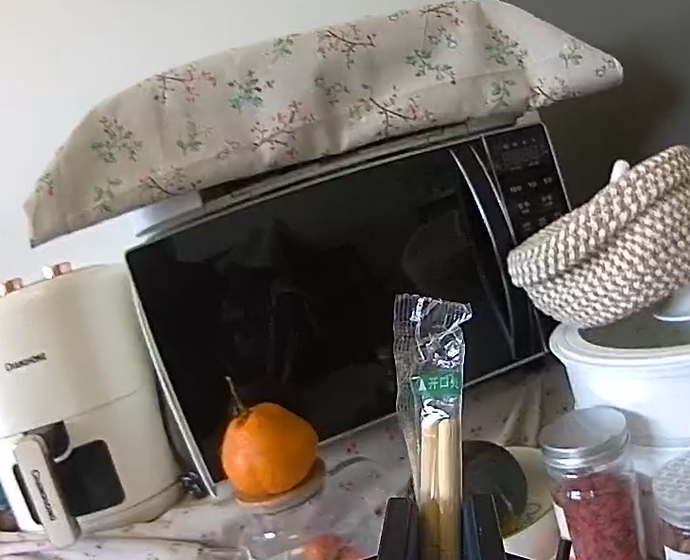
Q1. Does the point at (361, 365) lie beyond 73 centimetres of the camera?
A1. no

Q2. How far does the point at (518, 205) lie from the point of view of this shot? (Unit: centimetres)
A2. 57.2 centimetres

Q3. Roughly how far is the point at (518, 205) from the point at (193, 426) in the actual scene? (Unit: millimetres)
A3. 386 millimetres

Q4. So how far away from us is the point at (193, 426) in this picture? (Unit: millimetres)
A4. 526 millimetres

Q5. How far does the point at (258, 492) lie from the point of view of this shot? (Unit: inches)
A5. 17.1 inches

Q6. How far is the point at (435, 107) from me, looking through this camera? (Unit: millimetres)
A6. 538 millimetres

